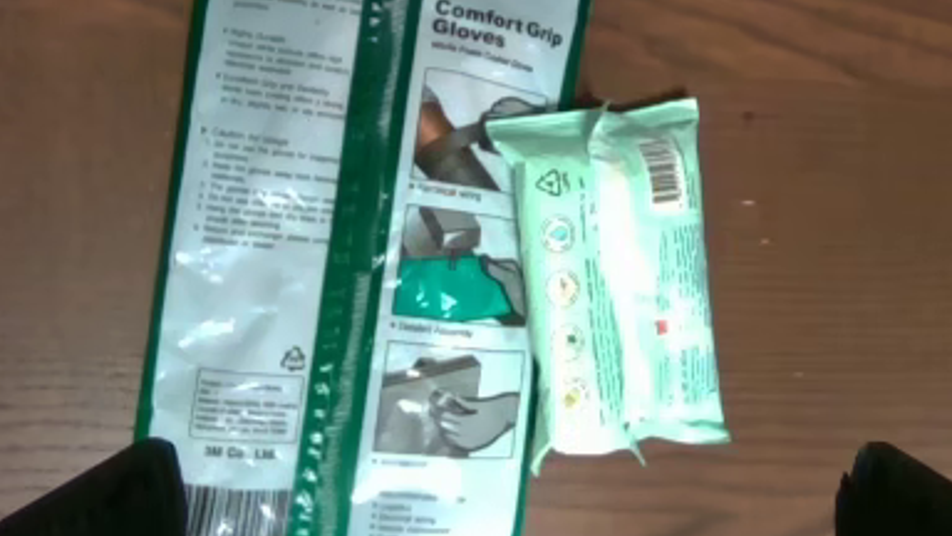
**If the robot pushed the glove packet at (303, 127) sideways toward the wipes pack at (623, 274), would it push to the right or left, as seen by the camera?**
Right.

**If the column index for the wipes pack at (623, 274) were accidentally copied from the glove packet at (303, 127), would it be too large or too small, with columns numbered left to right?**
Too small.

